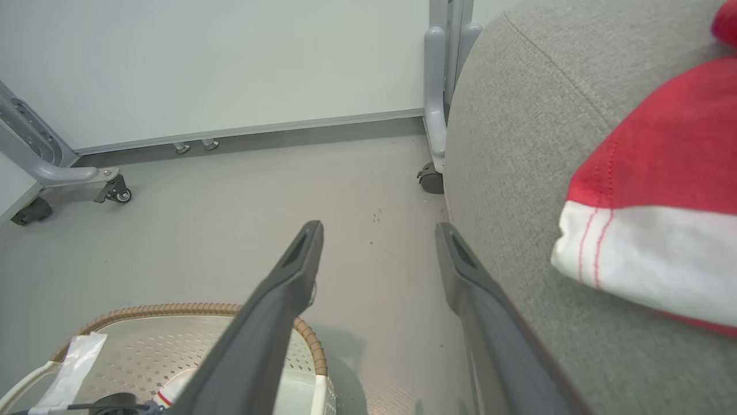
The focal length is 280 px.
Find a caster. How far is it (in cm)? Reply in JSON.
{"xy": [431, 178], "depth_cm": 56.3}
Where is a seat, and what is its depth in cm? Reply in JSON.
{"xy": [518, 144], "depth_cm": 18.4}
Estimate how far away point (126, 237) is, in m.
0.620
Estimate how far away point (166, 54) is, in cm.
56.7
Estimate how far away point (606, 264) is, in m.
0.098
